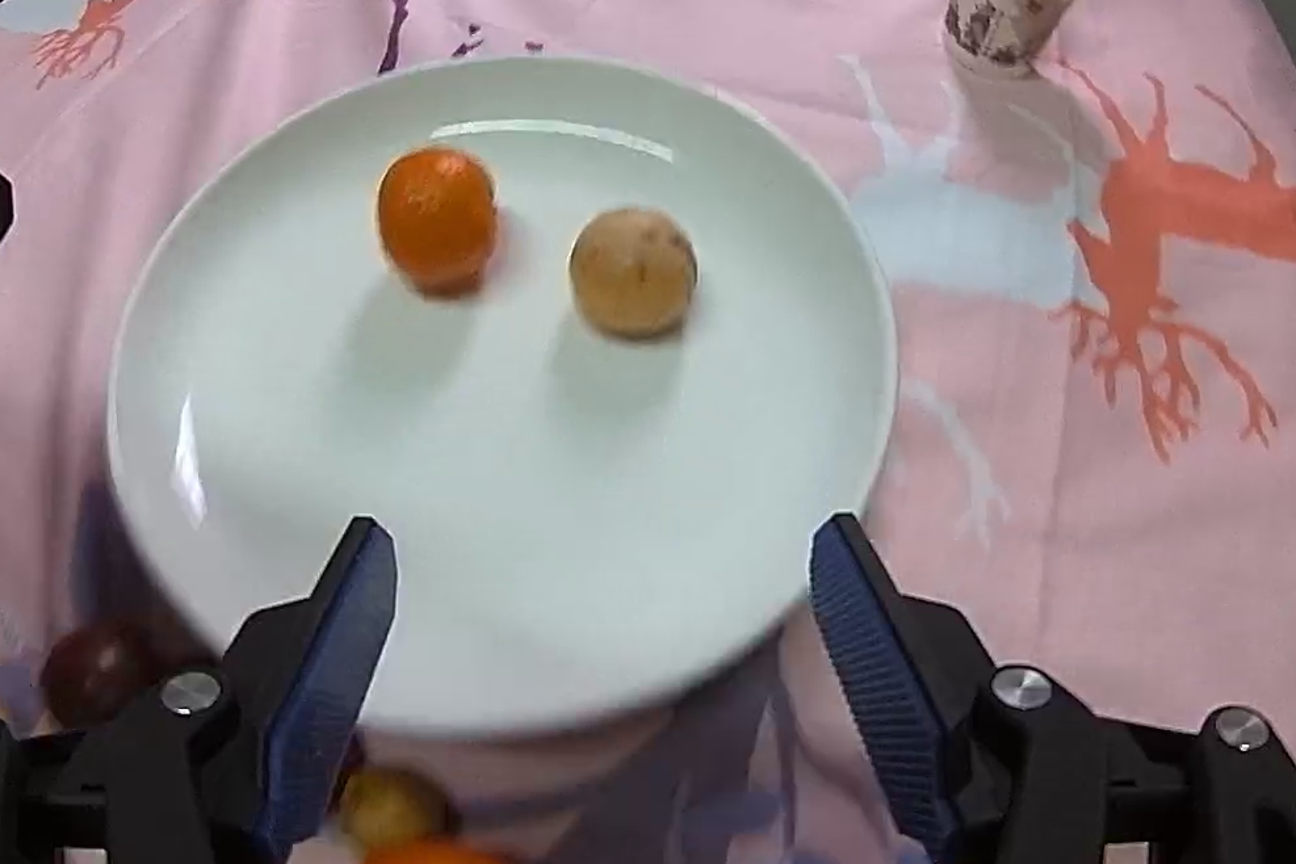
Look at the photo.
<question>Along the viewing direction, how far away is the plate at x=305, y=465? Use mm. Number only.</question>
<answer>244</answer>
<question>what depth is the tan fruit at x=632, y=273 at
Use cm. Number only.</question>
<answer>24.9</answer>
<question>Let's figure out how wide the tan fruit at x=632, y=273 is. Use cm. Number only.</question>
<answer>4.1</answer>
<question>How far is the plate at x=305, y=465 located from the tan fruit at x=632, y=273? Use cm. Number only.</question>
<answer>12.1</answer>
